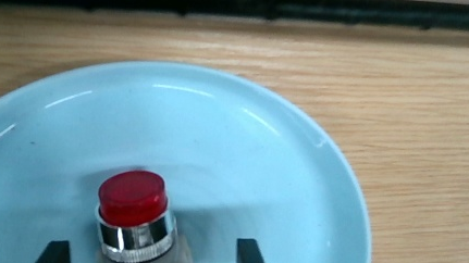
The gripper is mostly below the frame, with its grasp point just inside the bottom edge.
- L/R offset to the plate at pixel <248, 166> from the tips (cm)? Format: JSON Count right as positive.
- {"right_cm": 4}
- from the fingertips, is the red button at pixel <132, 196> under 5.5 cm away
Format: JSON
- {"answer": true}
